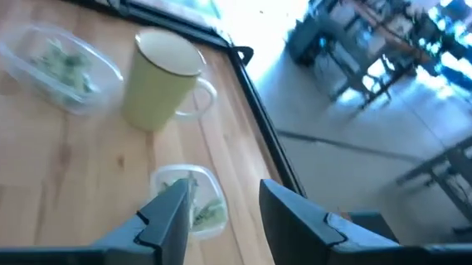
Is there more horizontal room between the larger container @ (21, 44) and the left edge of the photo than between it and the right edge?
no
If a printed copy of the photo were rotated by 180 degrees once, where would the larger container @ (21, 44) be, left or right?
right
